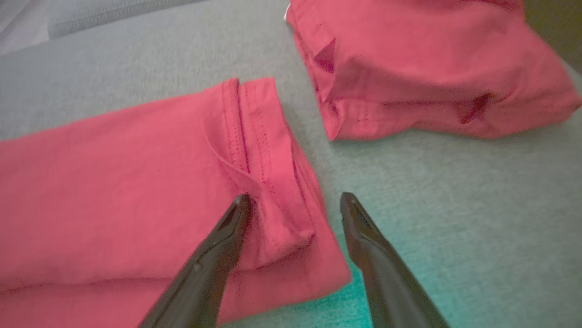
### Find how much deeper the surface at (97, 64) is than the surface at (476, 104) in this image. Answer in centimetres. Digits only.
6.0

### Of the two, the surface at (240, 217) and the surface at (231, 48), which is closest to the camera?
surface at (240, 217)

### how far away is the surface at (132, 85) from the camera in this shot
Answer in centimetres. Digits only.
15.9

